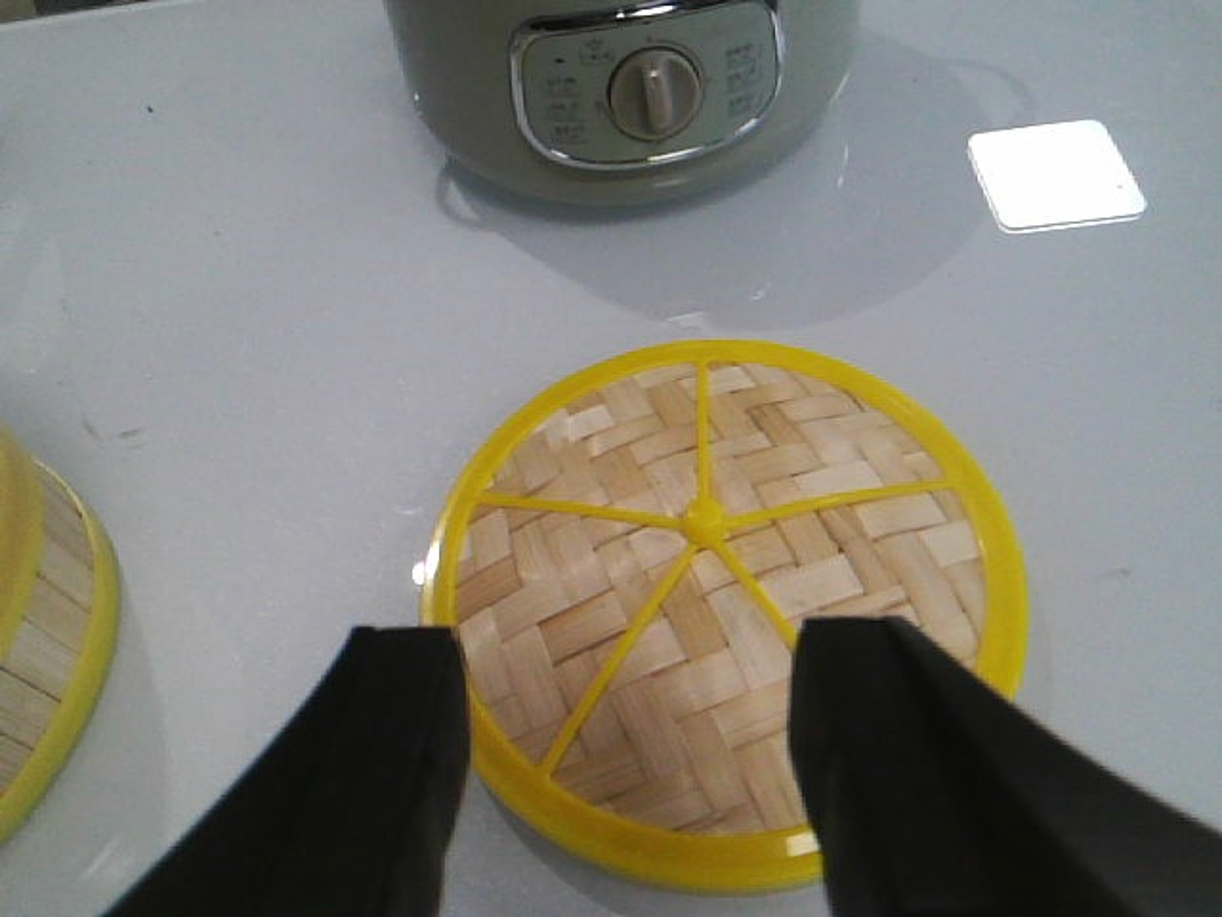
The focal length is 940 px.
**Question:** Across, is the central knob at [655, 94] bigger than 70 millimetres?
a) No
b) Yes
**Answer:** a

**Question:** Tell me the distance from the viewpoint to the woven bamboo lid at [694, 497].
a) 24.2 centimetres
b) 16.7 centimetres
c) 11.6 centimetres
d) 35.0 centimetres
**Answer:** d

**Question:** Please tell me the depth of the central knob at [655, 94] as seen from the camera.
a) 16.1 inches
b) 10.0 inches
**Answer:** a

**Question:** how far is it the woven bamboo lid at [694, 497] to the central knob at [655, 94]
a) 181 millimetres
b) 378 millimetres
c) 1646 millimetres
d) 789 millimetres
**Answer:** a

